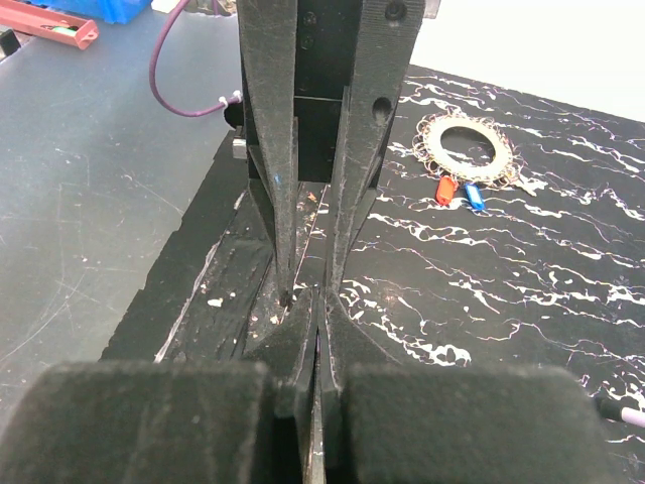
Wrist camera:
The z-distance from the camera to the surface at <385, 96> is 0.149 m.
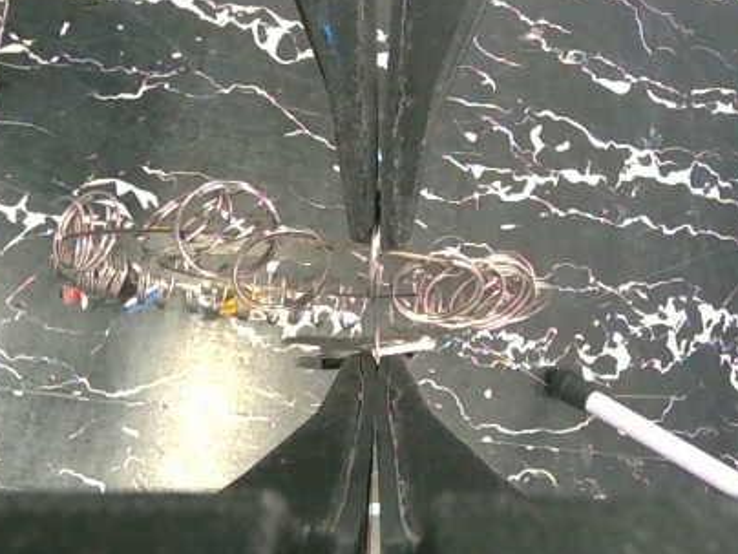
The z-distance from the camera to the surface at <505, 255> is 0.437 m.
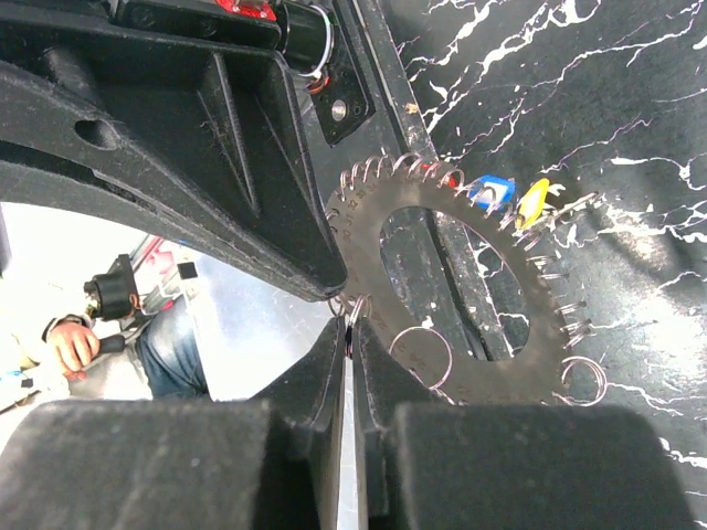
The z-distance from the camera to the surface at <500, 173> is 0.324 m.
